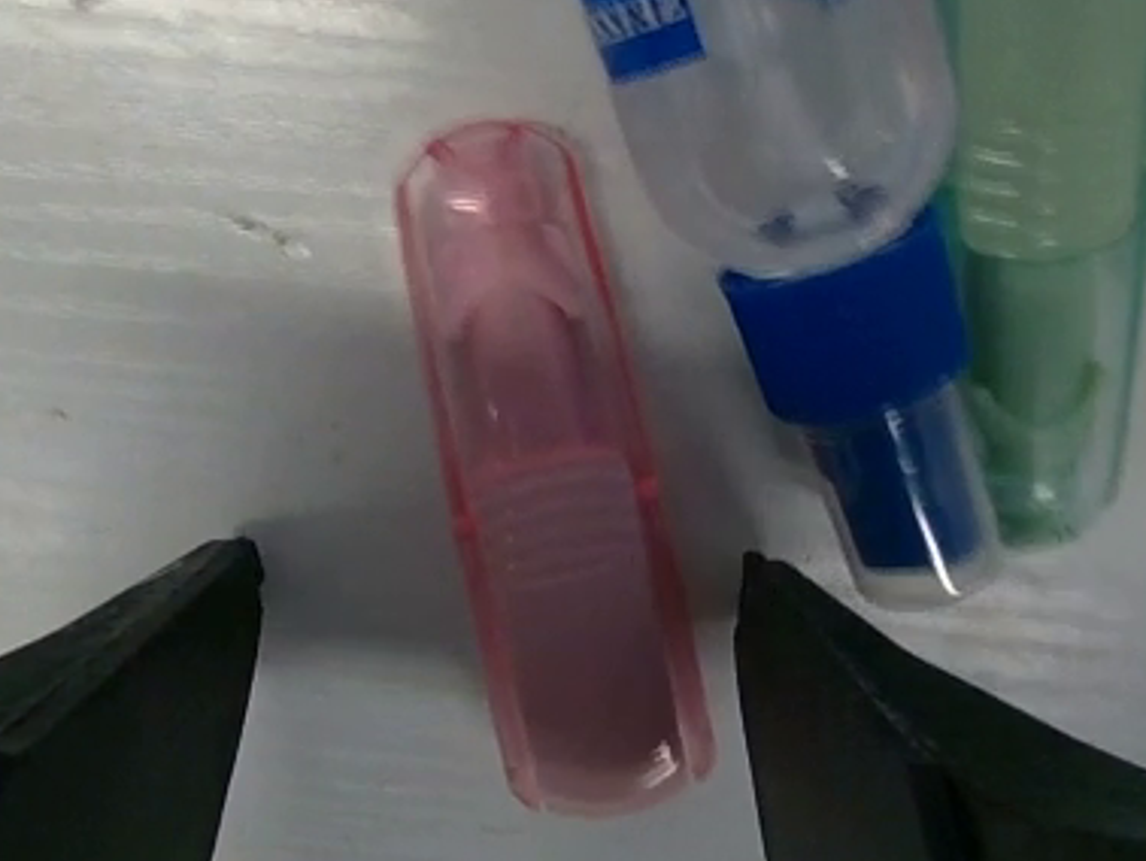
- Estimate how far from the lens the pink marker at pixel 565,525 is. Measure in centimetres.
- I'd estimate 13.5 cm.
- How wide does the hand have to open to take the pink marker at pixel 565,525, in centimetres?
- Roughly 2.5 cm.
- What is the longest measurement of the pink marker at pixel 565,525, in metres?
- 0.083 m, roughly.
